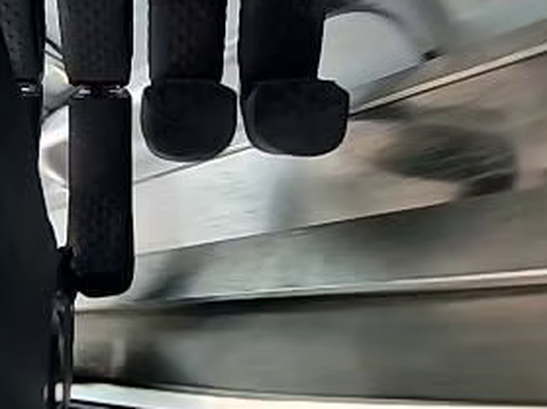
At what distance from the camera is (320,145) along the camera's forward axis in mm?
129

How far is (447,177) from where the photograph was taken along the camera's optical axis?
0.18 metres

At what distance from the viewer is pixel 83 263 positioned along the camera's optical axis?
4.80 inches

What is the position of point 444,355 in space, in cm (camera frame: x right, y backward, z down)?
(3.8, -15.3, 3.4)

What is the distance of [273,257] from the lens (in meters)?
0.16

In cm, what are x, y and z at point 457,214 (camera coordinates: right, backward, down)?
(4.4, -16.3, 0.2)

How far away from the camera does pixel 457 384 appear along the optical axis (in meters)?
0.15

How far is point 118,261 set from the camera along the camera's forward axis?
0.13m

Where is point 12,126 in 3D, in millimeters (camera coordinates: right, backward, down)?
(-30, -65, -9)

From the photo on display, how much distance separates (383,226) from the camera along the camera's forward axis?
15.9 centimetres

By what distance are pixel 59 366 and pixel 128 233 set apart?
0.05m

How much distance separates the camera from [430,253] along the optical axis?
0.521ft

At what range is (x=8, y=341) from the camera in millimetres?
65
